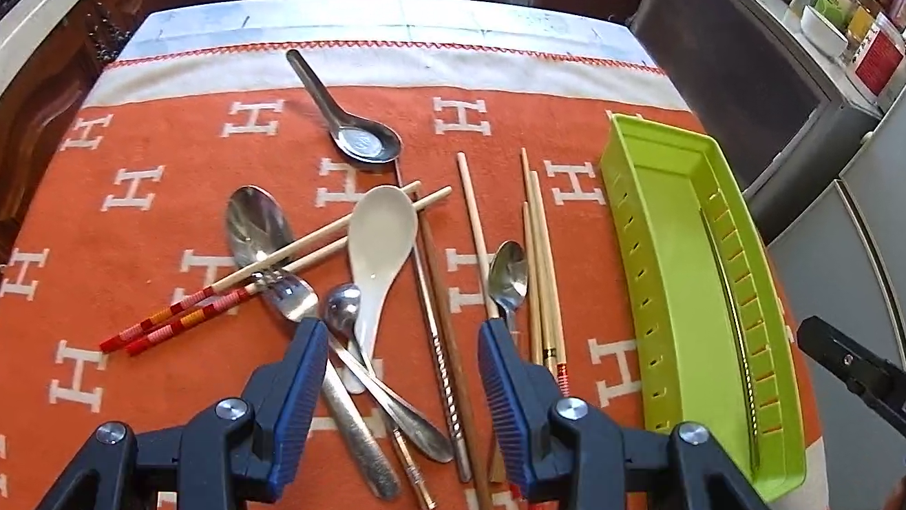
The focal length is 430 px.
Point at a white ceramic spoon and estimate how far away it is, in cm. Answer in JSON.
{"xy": [382, 222], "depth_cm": 25.6}
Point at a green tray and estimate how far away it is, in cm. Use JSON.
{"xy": [673, 194], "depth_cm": 31.6}
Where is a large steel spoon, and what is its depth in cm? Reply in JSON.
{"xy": [256, 222], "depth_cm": 25.3}
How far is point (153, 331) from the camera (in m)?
0.22
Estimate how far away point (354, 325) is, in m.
0.23
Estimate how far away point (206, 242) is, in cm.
26.1
